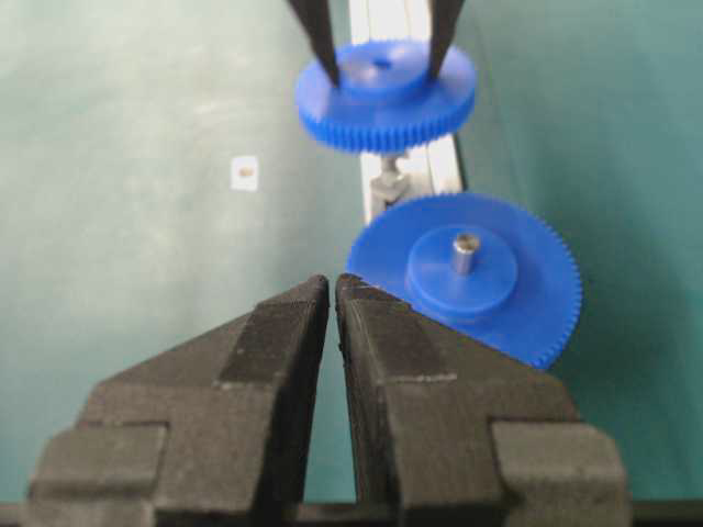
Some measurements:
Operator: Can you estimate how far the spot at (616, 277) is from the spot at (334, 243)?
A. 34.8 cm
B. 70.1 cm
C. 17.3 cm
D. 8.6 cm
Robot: C. 17.3 cm
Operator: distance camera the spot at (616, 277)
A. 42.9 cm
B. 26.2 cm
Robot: A. 42.9 cm
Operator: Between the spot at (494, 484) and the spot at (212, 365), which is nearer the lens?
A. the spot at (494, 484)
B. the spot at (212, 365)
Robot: A. the spot at (494, 484)
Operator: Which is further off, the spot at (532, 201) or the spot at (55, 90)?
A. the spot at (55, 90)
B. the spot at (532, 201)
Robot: A. the spot at (55, 90)
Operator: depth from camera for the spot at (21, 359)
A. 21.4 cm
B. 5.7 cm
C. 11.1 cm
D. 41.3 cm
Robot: D. 41.3 cm
